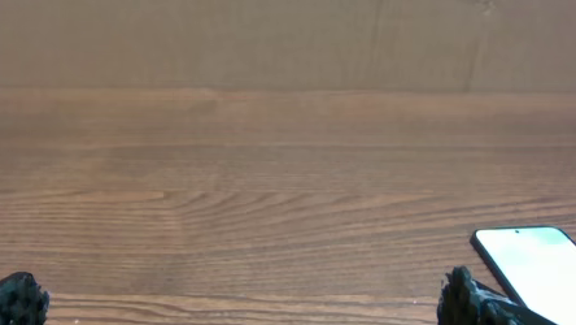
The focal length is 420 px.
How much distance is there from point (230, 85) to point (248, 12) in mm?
108

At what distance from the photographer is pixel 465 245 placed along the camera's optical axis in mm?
362

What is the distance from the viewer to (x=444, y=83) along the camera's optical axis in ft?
2.083

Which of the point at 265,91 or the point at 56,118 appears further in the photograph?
the point at 265,91

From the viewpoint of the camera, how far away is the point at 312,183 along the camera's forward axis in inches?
16.67

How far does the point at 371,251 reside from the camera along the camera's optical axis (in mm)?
349

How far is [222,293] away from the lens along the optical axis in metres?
0.303

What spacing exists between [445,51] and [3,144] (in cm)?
58.6

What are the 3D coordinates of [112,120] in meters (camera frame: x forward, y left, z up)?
(0.517, 0.224, 0.054)

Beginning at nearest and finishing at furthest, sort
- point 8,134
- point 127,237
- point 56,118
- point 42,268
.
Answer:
1. point 42,268
2. point 127,237
3. point 8,134
4. point 56,118

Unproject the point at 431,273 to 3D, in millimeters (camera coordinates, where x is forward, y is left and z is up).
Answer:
(333, -107, -84)

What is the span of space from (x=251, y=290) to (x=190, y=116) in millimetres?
289

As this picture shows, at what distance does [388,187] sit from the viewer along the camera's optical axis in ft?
1.391

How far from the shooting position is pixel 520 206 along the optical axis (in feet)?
1.350

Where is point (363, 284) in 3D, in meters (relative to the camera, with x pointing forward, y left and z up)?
(0.320, -0.055, -0.089)

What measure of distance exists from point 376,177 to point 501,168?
137 millimetres

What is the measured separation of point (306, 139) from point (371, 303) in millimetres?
231

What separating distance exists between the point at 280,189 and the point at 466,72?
374 millimetres

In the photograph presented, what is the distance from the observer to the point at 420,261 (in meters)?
0.342

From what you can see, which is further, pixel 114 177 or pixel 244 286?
pixel 114 177

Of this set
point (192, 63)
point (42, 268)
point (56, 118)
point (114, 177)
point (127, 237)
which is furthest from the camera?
point (192, 63)

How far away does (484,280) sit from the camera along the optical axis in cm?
33.0

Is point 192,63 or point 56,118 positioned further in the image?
point 192,63
